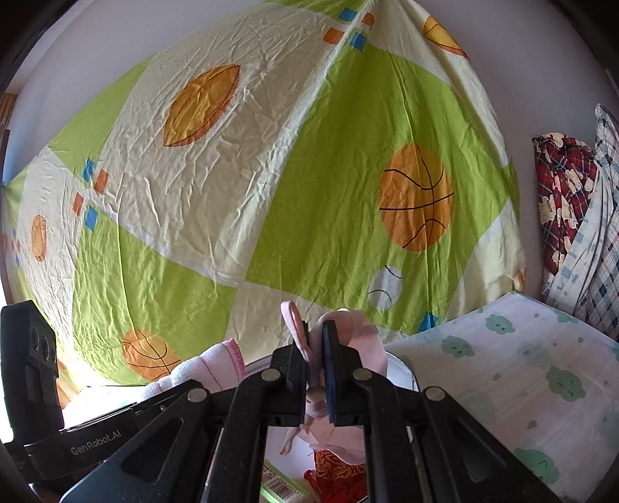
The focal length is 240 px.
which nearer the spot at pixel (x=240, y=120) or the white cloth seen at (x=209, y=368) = the white cloth seen at (x=209, y=368)
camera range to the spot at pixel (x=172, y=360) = 37.4 cm
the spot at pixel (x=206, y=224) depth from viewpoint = 31.5 cm
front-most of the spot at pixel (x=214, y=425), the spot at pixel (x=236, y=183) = the spot at pixel (x=214, y=425)
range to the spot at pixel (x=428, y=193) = 32.3 cm
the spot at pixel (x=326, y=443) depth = 12.9 cm
